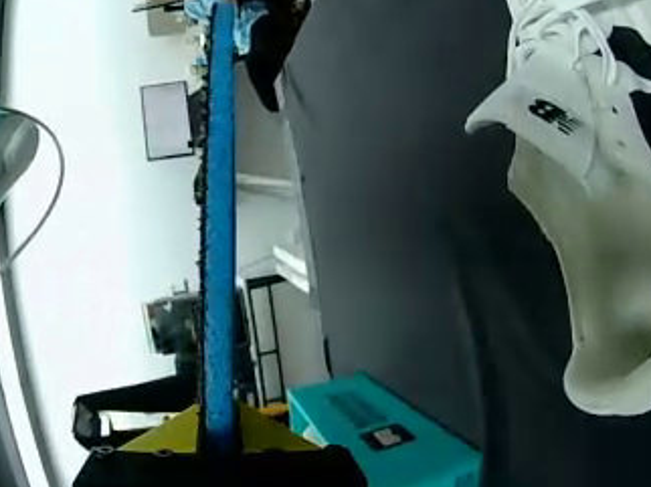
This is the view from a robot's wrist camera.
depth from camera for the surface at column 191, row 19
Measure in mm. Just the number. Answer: 2819
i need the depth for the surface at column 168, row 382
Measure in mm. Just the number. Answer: 2155
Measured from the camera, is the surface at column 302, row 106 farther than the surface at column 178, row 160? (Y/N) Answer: N
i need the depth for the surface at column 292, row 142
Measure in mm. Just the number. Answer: 972
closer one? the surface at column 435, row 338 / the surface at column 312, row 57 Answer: surface at column 435, row 338
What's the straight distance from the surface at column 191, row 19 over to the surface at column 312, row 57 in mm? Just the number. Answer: 2663
